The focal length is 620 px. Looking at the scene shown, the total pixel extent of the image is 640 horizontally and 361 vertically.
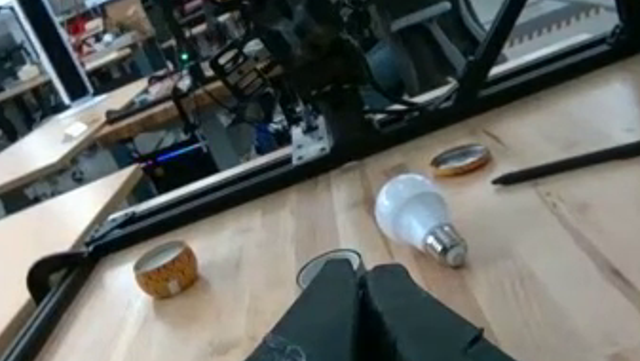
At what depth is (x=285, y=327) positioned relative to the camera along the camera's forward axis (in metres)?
0.077

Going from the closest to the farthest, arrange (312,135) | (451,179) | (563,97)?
(451,179)
(563,97)
(312,135)

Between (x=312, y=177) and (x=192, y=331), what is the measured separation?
0.296 meters

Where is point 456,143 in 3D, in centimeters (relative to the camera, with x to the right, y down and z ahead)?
(15.1, -4.1, 68.5)

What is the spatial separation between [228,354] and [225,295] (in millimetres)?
99

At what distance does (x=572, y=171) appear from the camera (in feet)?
1.721

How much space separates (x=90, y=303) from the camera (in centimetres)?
66.3

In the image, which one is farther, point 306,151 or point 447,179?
point 306,151

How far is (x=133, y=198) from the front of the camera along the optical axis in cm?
142.1

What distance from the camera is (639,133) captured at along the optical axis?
54.4 cm

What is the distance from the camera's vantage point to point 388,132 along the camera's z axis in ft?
2.468

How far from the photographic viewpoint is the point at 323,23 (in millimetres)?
568

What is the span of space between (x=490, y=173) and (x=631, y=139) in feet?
0.401

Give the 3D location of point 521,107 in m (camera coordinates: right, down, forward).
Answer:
(0.231, -0.084, 0.714)

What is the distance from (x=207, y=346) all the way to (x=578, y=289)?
0.277 meters

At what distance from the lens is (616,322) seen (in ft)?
1.135

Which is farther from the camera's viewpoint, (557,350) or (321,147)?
(321,147)

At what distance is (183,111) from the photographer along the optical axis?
2.239 meters

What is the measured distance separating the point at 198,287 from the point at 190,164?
1858 mm

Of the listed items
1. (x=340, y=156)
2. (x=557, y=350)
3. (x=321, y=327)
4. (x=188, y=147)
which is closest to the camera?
(x=321, y=327)

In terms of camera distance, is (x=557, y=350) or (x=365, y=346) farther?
(x=557, y=350)

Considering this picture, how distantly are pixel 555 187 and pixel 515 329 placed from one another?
183 mm

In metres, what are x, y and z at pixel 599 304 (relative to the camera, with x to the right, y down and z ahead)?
(0.164, 0.073, 0.364)
